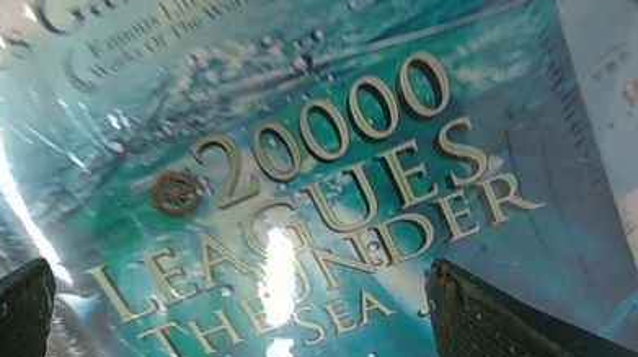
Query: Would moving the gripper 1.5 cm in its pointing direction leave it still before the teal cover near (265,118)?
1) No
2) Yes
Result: 2) Yes
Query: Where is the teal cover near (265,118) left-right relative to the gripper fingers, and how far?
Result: 0.7 cm right
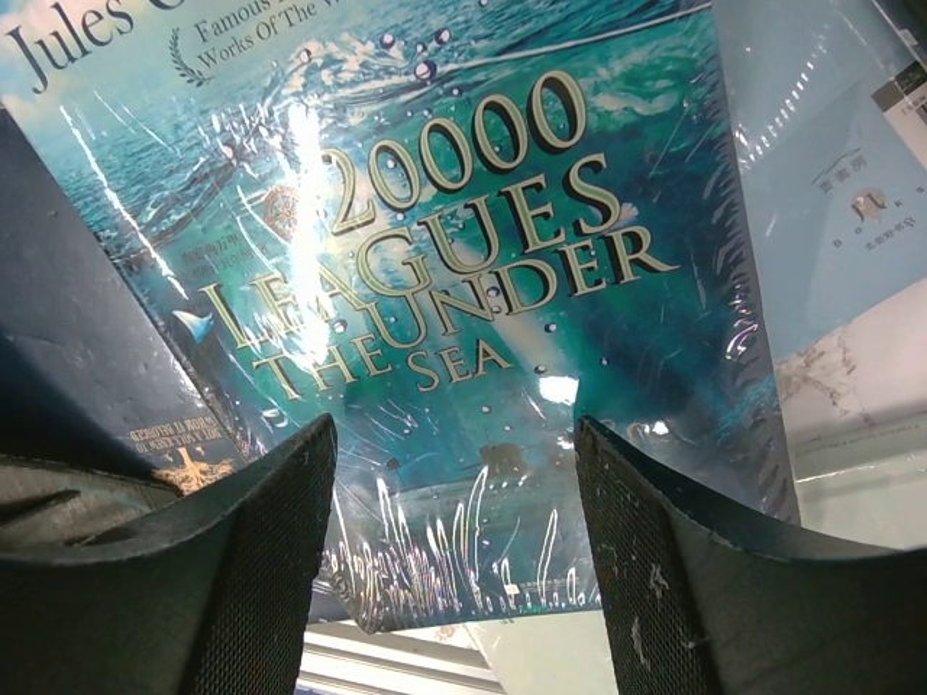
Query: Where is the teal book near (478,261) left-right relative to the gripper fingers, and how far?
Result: 0.6 cm right
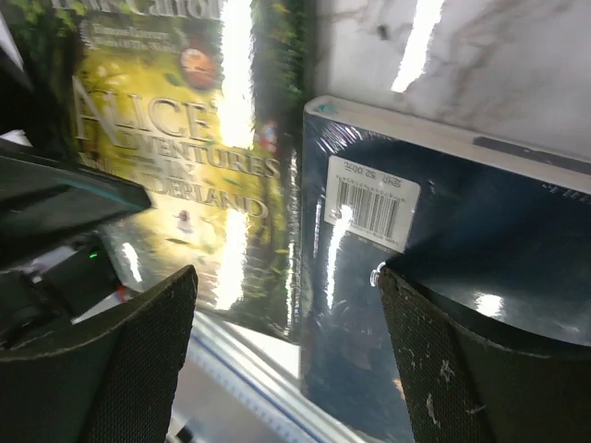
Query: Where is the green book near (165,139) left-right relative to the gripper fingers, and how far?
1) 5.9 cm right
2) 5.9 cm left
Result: 2) 5.9 cm left
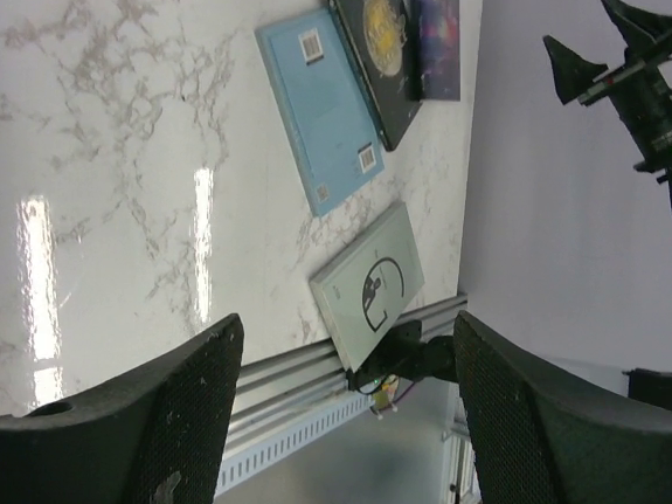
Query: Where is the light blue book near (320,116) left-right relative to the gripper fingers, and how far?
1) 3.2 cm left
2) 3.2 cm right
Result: 1) 3.2 cm left
